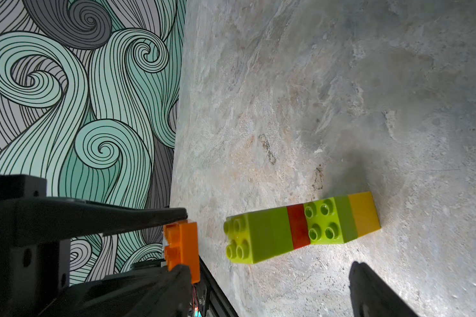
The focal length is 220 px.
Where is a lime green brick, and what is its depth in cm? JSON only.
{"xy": [258, 233], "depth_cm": 15.1}
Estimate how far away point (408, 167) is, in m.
0.172
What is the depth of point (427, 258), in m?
0.161
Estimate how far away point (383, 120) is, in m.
0.187
